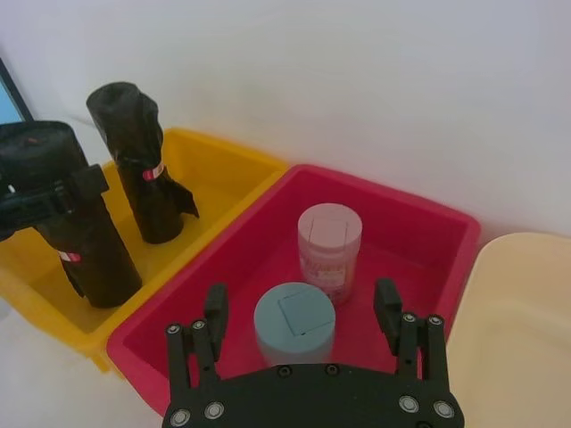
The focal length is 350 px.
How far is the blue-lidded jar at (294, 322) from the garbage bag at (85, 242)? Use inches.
6.7 inches
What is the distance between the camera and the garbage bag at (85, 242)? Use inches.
10.2 inches
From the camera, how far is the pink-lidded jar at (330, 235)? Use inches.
10.3 inches
